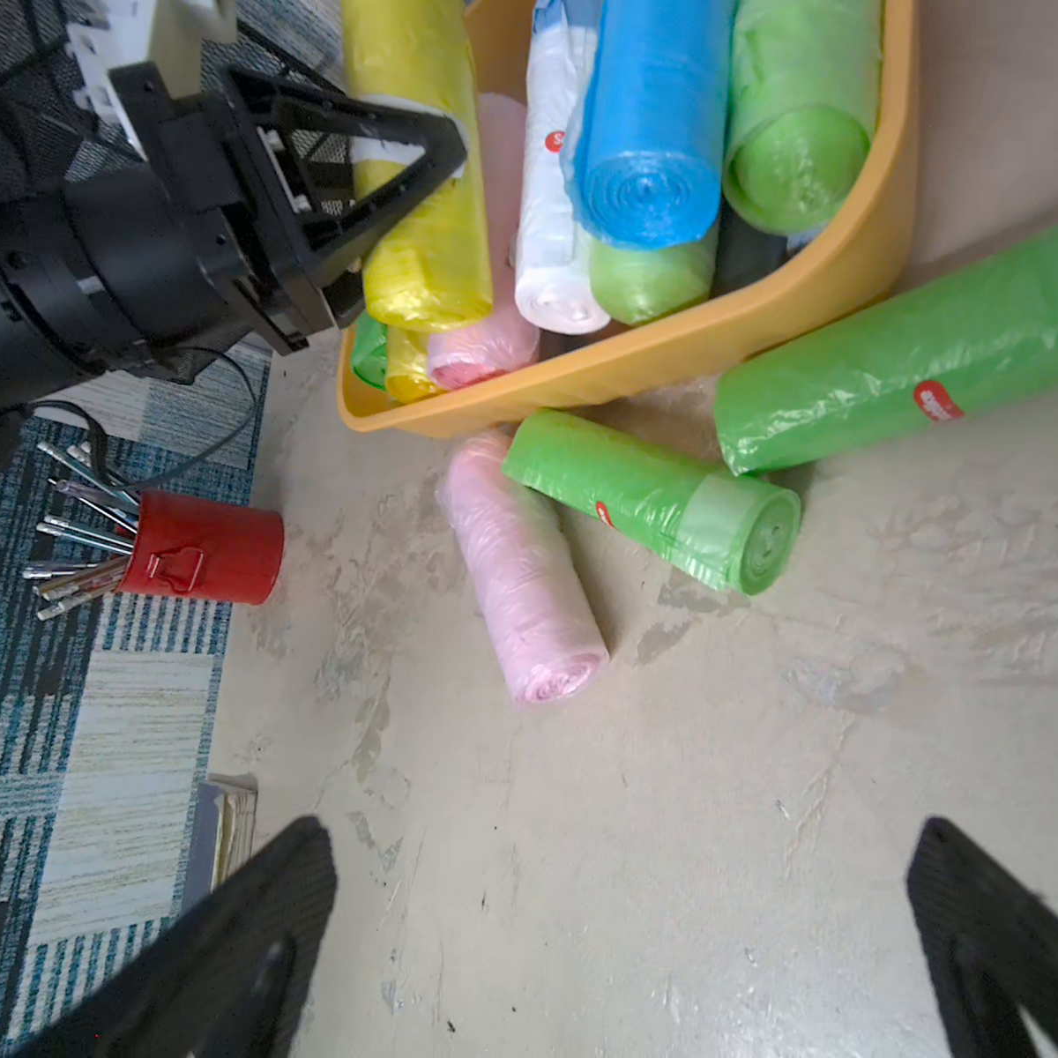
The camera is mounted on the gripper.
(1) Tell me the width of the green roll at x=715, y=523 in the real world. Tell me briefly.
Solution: About 3.9 cm.
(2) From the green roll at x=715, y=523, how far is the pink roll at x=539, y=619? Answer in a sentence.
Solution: The distance is about 10.2 cm.
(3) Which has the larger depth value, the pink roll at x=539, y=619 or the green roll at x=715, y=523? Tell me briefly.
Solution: Looks like the pink roll.
